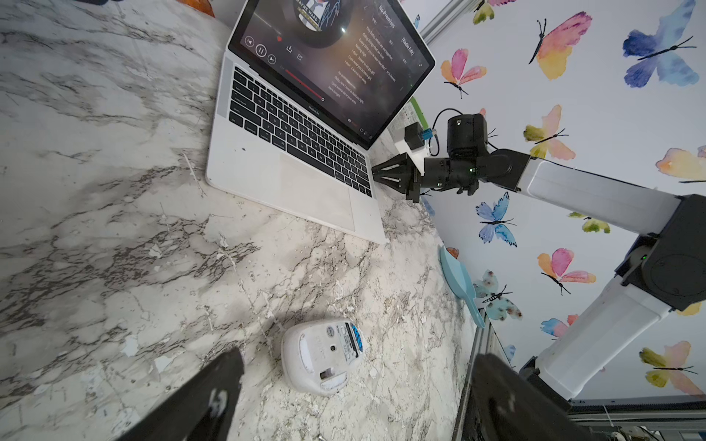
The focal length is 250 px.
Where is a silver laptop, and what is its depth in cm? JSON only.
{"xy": [327, 65], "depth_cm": 39.3}
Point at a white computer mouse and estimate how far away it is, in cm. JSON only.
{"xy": [322, 345], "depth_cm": 24.6}
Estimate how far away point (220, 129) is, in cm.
28.9
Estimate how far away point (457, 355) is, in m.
0.527
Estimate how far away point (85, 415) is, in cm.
14.6
